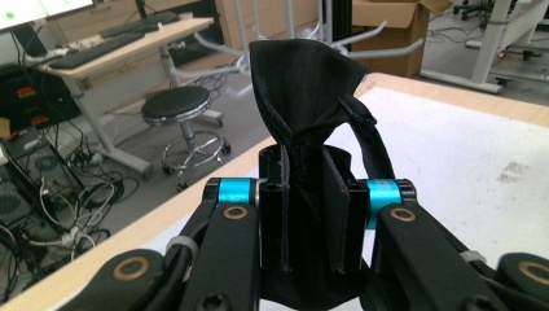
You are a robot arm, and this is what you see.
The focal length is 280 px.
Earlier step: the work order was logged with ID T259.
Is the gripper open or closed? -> The gripper is closed on a black item held between its jaws.
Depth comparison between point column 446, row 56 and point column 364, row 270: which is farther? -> The farther one is point column 446, row 56.
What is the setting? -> It looks like a lab or workshop with desks, computer equipment and loose cables on the floor.
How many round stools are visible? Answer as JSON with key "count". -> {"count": 1}
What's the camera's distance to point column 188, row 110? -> Maybe 119.9 cm.
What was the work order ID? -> The work order ID was T259.
